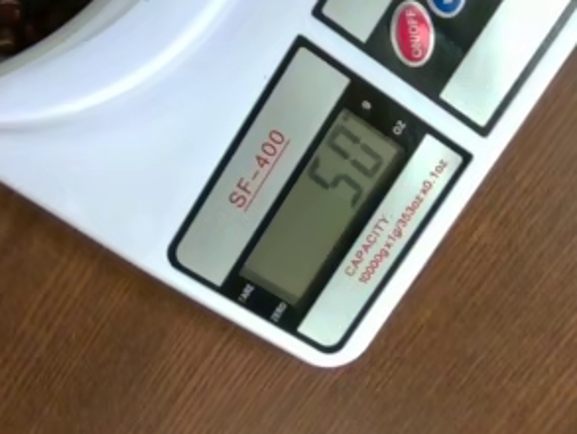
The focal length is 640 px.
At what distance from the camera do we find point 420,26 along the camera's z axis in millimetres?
165

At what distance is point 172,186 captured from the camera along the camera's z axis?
0.170 meters

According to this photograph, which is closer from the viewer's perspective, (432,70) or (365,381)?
(432,70)

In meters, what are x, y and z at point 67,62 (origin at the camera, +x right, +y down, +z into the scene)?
(-0.050, -0.035, 0.153)

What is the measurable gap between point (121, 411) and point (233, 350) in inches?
1.65

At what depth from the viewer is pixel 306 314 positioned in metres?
0.178

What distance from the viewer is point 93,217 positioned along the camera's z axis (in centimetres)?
17.2

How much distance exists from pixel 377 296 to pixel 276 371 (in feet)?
0.144

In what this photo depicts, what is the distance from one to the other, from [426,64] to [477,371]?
95 millimetres

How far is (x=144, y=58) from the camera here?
0.517ft

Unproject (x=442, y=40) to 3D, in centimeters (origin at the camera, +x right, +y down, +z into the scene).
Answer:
(4.0, -4.5, 16.6)

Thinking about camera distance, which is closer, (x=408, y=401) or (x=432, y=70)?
(x=432, y=70)

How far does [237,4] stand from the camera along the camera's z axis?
162 mm

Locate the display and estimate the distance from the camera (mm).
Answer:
[333, 192], 172 mm

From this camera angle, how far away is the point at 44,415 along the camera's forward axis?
206 millimetres

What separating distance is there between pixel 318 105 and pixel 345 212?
2.9 cm

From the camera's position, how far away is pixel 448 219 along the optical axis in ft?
0.573
